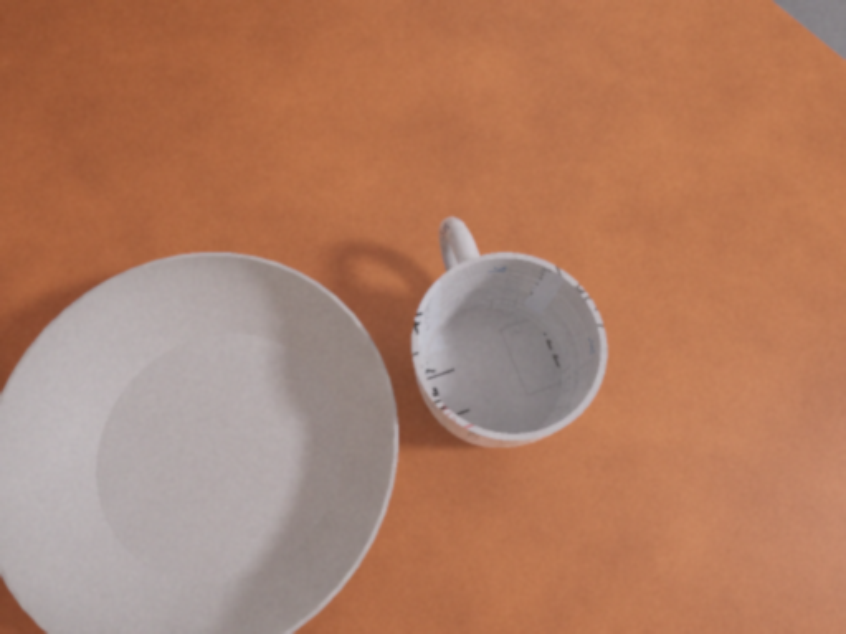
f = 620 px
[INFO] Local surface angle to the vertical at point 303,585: 42°
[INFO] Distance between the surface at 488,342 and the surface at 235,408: 5 in
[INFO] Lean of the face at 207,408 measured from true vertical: 90°
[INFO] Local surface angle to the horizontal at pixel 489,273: 88°
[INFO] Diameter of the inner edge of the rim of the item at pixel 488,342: 3 in
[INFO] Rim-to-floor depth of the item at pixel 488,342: 2 in
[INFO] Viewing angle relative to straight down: 18°
